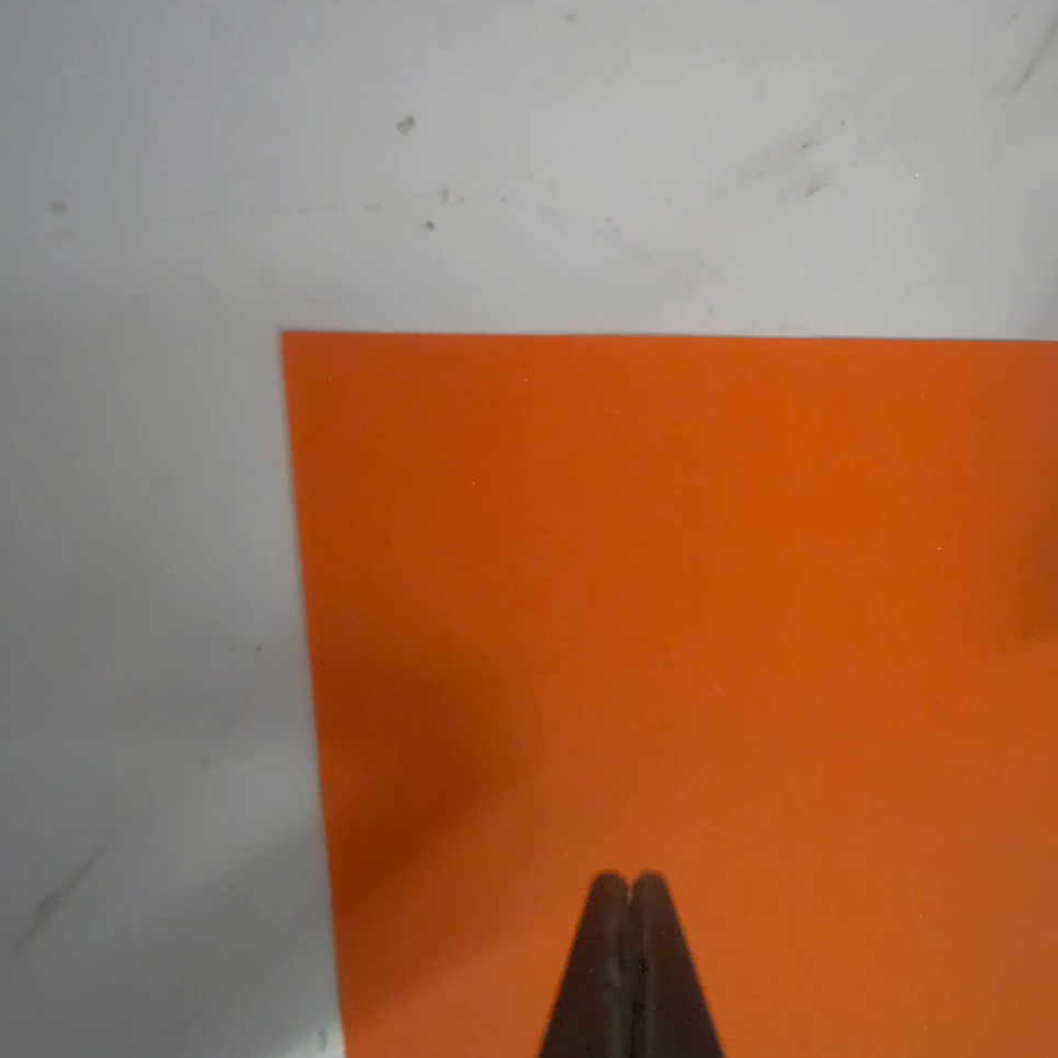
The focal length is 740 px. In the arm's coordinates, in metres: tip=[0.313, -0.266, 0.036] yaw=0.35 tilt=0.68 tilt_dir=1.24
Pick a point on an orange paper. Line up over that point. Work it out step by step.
Orange paper: pixel (715, 595)
Where the gripper would land: (543, 847)
Error right in the image ~ 0.033 m
Error up in the image ~ 0.037 m
Image right, in the arm's axes = (cos(yaw), sin(yaw)) = (cos(0.35), sin(0.35)) = (0.939, 0.343)
Image up, in the arm's axes = (-sin(yaw), cos(yaw)) = (-0.343, 0.939)
Move = error right * image right + error up * image up = 0.033 * (0.939, 0.343) + 0.037 * (-0.343, 0.939) = (0.018, 0.046) m
Target = tip + move = (0.313, -0.266) + (0.018, 0.046) = (0.331, -0.220) m
Distance to move = sqrt(0.018**2 + 0.046**2) = 0.049 m
Lined up already (within 0.02 m)? 0.049 >= 0.02, so no
